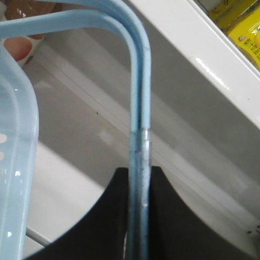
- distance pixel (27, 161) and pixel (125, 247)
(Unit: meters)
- My estimate is 0.163 meters.
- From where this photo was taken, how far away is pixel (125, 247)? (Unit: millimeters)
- The camera is 98 millimeters from pixel (125, 247).
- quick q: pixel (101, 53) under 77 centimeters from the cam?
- yes
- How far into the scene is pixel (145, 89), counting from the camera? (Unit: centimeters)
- 10.7 centimeters, roughly.
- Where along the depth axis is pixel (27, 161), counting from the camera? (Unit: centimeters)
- Roughly 23.6 centimeters from the viewpoint.
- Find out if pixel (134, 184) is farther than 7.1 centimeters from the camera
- yes
